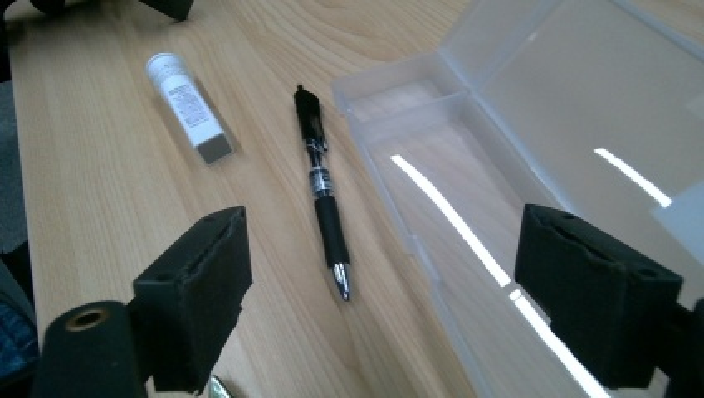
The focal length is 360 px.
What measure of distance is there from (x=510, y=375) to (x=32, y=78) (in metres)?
0.380

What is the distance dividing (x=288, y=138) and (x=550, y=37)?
15.4 cm

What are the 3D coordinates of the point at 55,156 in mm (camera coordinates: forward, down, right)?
(233, -28, -192)

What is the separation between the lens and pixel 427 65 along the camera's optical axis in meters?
0.241

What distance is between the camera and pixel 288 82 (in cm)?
25.4

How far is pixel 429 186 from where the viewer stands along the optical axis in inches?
7.78

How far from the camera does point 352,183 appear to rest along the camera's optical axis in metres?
0.203

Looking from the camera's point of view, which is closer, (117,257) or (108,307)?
(108,307)

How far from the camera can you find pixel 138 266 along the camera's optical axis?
0.186 metres

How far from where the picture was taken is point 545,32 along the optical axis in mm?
185

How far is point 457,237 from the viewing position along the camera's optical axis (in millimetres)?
181

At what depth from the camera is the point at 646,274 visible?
0.064 m

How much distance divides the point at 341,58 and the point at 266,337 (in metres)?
0.196

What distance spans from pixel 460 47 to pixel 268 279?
7.17 inches

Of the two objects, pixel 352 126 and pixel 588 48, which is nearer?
pixel 588 48

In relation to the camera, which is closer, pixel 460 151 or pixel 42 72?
pixel 460 151

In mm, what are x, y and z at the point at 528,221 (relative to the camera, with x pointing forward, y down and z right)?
(90, 5, 45)

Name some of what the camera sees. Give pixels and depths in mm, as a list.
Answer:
- case [533,140]: 196 mm
- pen [321,186]: 191 mm
- eraser [188,108]: 216 mm
